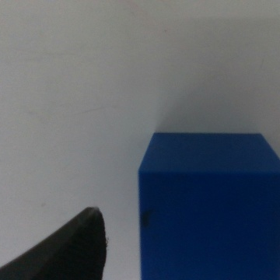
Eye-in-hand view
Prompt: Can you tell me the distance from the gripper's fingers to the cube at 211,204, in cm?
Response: 1.1 cm

